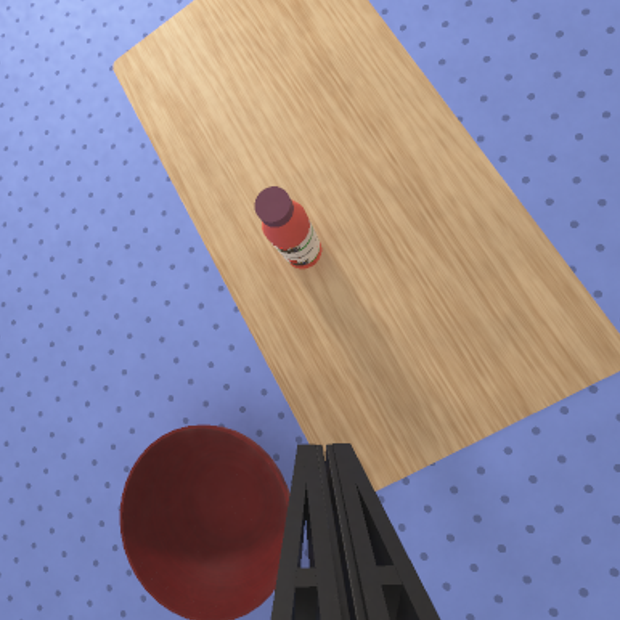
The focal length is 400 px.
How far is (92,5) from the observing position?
563mm

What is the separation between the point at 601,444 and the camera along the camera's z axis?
0.387 metres

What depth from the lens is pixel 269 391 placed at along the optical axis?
17.44 inches

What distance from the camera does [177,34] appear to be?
20.84 inches

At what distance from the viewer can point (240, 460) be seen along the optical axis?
43.1cm

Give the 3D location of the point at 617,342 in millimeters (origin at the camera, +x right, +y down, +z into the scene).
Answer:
(280, 33, 396)

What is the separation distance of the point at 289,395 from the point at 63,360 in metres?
0.299

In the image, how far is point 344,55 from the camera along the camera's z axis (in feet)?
1.589

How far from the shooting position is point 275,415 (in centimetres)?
43.8

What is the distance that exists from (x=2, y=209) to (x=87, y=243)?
0.156 metres

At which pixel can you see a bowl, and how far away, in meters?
(204, 522), 0.428 meters

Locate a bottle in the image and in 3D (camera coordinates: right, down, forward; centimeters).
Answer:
[288,227], at (-2.0, -6.8, 34.5)

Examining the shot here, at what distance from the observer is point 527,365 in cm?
40.5

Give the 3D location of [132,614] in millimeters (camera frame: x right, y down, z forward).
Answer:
(-202, 347, 431)
